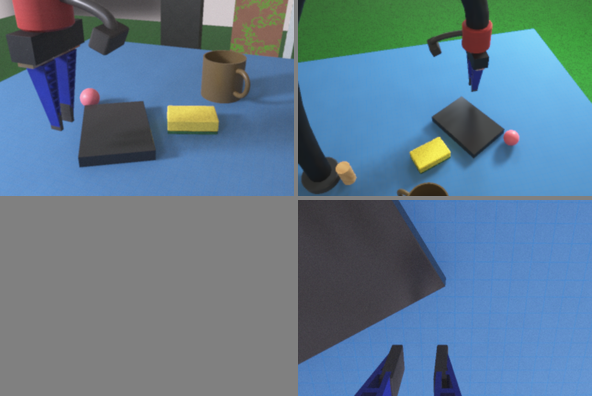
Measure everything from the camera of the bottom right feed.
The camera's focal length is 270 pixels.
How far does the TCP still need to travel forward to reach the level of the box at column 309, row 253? 4.1 centimetres
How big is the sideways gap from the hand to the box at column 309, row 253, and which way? 7.5 centimetres left
